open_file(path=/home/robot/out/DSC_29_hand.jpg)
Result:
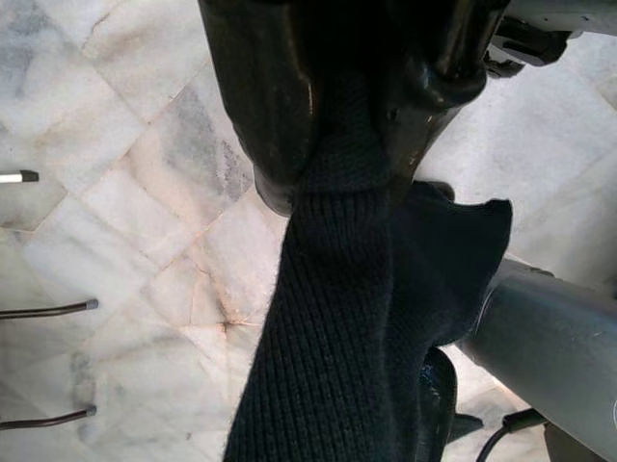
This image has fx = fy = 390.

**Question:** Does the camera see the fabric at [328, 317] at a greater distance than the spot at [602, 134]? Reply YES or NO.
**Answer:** NO.

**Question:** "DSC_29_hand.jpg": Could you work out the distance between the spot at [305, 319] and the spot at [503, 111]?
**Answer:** Roughly 27.0 in.

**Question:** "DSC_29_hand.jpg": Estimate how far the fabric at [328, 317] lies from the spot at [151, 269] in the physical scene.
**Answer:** Roughly 32.6 in.

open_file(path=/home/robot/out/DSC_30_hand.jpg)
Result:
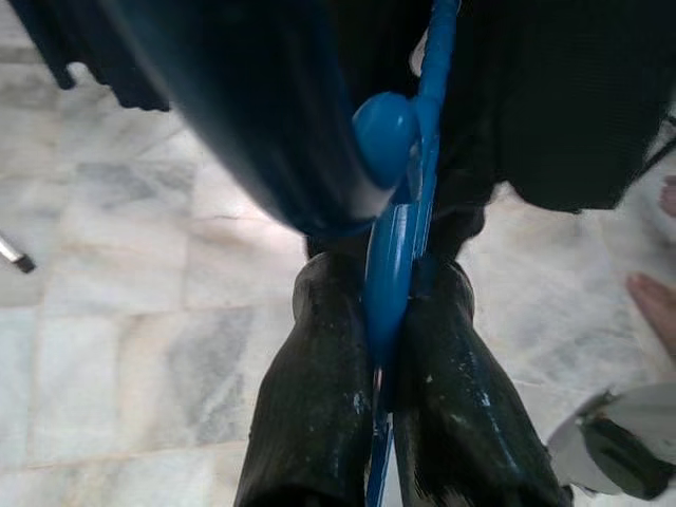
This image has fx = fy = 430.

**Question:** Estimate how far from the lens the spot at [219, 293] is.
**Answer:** Roughly 32.5 in.

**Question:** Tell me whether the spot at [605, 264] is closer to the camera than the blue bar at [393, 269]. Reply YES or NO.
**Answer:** NO.

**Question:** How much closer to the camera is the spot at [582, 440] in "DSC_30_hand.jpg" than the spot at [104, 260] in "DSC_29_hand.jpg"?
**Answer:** 16.1 in.

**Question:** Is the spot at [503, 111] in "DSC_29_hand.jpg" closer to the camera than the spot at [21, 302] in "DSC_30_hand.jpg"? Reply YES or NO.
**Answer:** YES.

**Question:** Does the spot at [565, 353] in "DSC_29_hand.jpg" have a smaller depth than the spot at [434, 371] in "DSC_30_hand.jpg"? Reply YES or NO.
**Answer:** NO.

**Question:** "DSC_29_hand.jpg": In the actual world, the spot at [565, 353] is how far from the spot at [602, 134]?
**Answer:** Roughly 23.8 in.

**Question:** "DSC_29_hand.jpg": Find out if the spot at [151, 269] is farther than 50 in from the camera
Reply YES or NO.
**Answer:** NO.

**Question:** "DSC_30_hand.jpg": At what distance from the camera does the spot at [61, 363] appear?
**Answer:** Roughly 30.0 in.

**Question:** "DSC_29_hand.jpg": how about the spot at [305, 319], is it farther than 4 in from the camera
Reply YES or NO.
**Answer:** NO.

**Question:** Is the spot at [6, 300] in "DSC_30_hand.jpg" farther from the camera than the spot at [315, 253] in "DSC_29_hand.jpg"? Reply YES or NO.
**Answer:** YES.

